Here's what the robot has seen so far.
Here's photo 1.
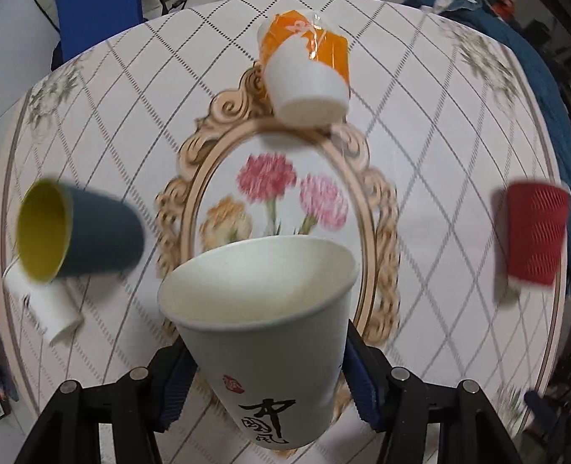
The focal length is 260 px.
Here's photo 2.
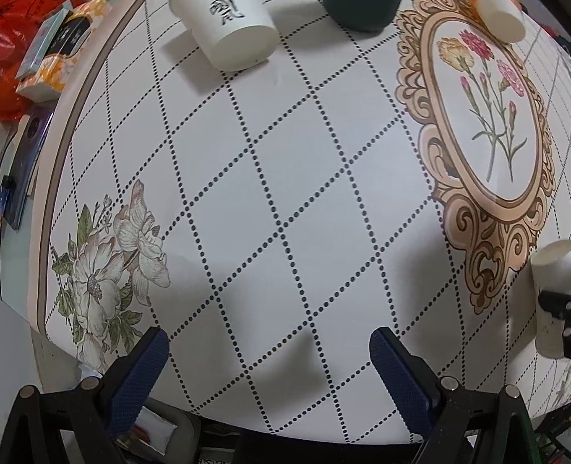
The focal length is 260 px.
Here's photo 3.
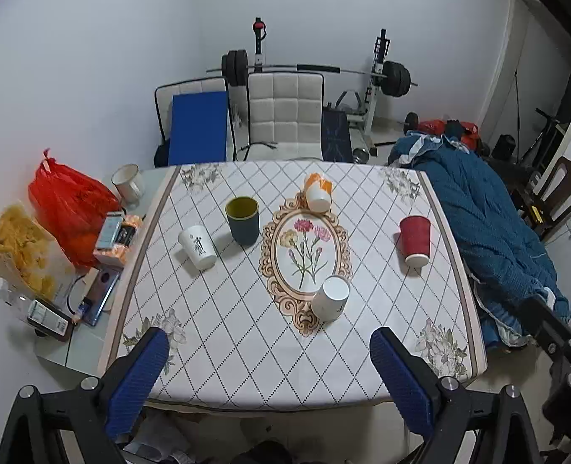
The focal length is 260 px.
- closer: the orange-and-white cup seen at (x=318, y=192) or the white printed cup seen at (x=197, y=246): white printed cup
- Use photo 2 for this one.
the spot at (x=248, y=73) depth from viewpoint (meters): 0.176
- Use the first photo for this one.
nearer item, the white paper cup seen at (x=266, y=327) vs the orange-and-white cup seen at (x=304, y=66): white paper cup
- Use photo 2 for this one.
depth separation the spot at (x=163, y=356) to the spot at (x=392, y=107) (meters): 0.074
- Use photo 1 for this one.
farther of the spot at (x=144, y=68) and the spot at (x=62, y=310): spot at (x=144, y=68)
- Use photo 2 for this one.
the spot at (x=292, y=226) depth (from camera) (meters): 0.170
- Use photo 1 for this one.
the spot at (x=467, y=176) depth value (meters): 0.254
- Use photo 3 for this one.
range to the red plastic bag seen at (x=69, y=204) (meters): 0.485
